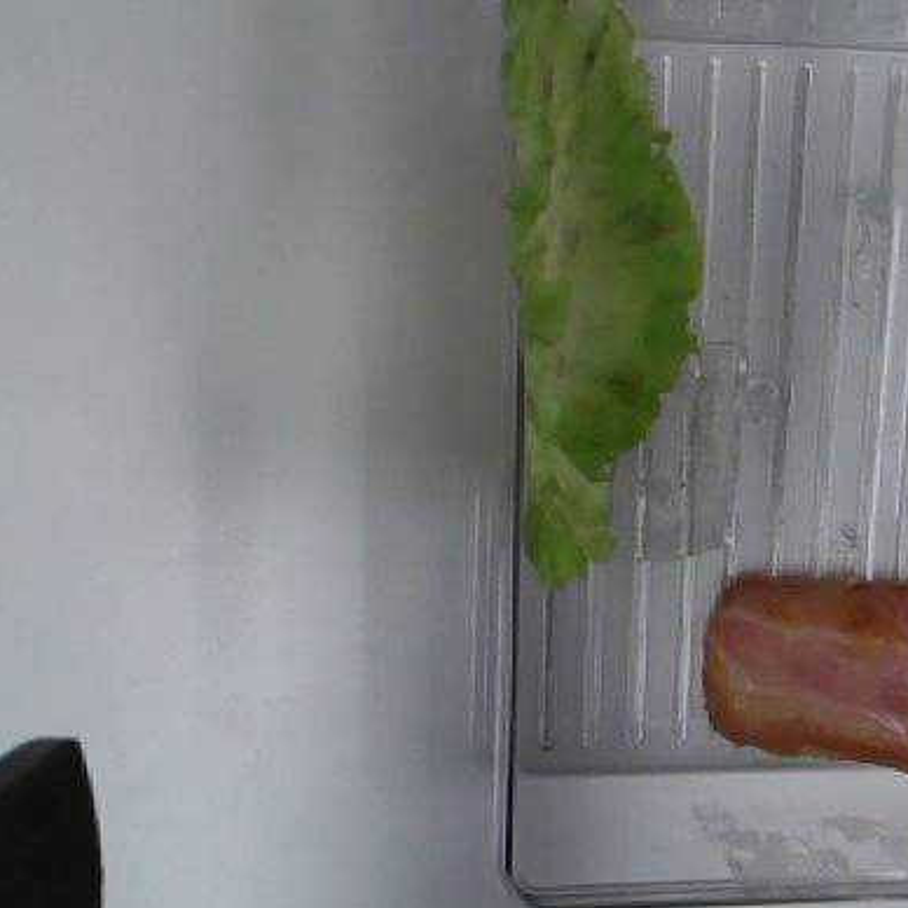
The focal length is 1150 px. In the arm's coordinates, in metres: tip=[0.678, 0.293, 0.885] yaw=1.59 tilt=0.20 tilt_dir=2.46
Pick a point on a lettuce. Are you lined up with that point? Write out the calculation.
Lettuce: pixel (604, 235)
Where the gripper would land: (417, 510)
Error right in the image ≈ 0.039 m
Error up in the image ≈ 0.062 m
Image right, in the arm's axes = (cos(yaw), sin(yaw)) = (cos(1.59), sin(1.59)) = (-0.019, 1.000)
Image up, in the arm's axes = (-sin(yaw), cos(yaw)) = (-1.000, -0.019)
Move = error right × image right + error up × image up = 0.039 × (-0.019, 1.000) + 0.062 × (-1.000, -0.019) = (-0.063, 0.038) m
Target = tip + move = (0.678, 0.293) + (-0.063, 0.038) = (0.615, 0.331) m
Distance to move = √((-0.063)² + 0.038²) = 0.074 m
Lined up (within 0.02 m)? 0.074 ≥ 0.02, so no
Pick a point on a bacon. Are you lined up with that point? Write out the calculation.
Bacon: pixel (817, 668)
Where the gripper would land: (417, 510)
Error right in the image ≈ 0.098 m
Error up in the image ≈ -0.040 m
Image right, in the arm's axes = (cos(yaw), sin(yaw)) = (cos(1.59), sin(1.59)) = (-0.019, 1.000)
Image up, in the arm's axes = (-sin(yaw), cos(yaw)) = (-1.000, -0.019)
Move = error right × image right + error up × image up = 0.098 × (-0.019, 1.000) + (-0.040) × (-1.000, -0.019) = (0.038, 0.099) m
Target = tip + move = (0.678, 0.293) + (0.038, 0.099) = (0.716, 0.392) m
Distance to move = √(0.038² + 0.099²) = 0.106 m
Lined up (within 0.02 m)? 0.106 ≥ 0.02, so no
